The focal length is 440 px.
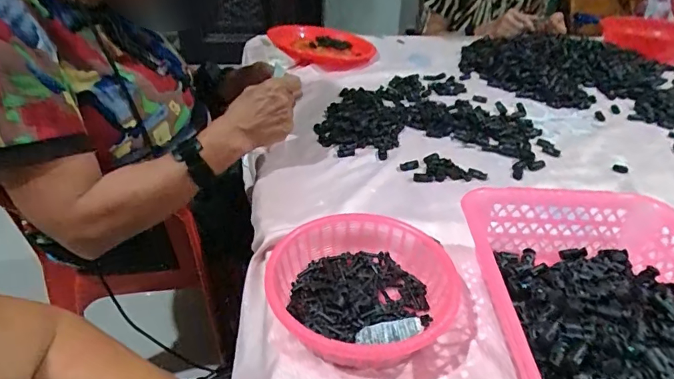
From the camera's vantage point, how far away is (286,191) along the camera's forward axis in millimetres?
589

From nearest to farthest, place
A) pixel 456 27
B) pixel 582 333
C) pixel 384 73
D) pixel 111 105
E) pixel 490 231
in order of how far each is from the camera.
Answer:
pixel 582 333, pixel 490 231, pixel 111 105, pixel 384 73, pixel 456 27

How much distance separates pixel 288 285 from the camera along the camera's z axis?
428 mm

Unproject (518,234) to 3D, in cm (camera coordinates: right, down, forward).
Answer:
(19.9, 4.9, 48.1)

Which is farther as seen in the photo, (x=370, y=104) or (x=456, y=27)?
(x=456, y=27)

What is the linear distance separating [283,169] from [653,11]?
8.286 ft

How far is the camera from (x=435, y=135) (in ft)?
2.42

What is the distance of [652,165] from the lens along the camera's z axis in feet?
2.24

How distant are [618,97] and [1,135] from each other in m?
1.04

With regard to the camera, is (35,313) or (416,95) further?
(416,95)

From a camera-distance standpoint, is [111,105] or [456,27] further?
[456,27]

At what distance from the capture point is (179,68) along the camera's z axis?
0.68 metres

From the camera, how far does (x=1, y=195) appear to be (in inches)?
20.56

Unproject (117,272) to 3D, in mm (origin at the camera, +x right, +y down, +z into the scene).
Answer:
(-336, 127, 670)

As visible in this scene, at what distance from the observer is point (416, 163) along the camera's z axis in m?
0.65

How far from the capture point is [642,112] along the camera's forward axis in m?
0.84

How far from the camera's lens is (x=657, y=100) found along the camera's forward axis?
87.4 centimetres

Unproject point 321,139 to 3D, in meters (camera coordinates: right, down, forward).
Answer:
(-0.025, -0.082, 0.715)

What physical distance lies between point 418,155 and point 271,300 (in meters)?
0.38

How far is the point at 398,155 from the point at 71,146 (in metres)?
0.43

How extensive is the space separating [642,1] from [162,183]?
272.3 cm

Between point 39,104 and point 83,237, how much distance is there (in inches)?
6.21

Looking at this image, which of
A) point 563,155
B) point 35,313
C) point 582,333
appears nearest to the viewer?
point 35,313
